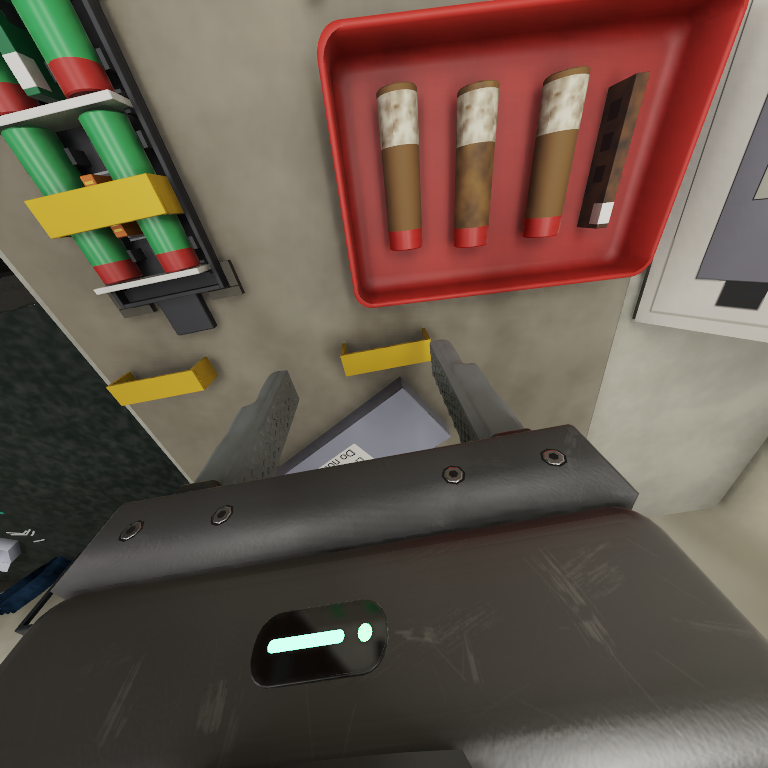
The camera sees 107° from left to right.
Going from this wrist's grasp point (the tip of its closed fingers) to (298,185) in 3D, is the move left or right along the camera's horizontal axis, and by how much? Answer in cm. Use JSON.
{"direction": "left", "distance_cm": 3.5}

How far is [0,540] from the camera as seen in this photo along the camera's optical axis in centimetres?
163.5

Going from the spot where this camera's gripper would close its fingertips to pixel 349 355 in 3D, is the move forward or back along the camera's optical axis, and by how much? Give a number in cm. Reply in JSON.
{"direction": "forward", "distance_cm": 3.3}

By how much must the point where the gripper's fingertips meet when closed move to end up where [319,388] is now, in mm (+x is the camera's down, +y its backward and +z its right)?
(10, -70, -39)

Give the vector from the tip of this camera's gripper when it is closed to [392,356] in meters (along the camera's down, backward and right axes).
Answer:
(-0.012, -0.035, 0.018)

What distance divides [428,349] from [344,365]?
57 mm

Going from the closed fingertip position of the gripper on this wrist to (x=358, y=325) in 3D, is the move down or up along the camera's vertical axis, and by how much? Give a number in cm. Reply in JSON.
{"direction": "up", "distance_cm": 3.4}

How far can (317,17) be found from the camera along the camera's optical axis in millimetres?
122

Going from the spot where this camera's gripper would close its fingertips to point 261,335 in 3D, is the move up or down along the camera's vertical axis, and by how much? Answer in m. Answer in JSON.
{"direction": "up", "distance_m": 0.027}

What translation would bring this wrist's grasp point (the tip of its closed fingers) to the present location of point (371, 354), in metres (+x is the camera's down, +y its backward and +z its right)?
(-0.013, -0.034, 0.004)

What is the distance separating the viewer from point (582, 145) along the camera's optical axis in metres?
0.149

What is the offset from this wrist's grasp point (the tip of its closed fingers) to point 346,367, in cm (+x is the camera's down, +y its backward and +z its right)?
(-0.5, -3.8, -1.3)

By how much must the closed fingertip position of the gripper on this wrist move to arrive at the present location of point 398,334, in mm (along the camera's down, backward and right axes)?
(-29, -50, 23)

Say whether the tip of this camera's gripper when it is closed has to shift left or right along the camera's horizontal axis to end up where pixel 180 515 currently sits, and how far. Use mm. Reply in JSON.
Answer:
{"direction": "left", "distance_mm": 33}

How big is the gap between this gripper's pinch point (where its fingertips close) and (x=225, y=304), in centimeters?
10.7

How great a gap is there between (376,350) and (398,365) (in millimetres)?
19

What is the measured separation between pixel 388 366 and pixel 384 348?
0.014 m

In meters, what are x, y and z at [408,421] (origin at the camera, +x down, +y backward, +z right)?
(0.030, -0.222, 0.019)

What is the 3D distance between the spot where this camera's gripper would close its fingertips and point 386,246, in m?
0.079

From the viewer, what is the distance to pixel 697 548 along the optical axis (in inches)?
15.80
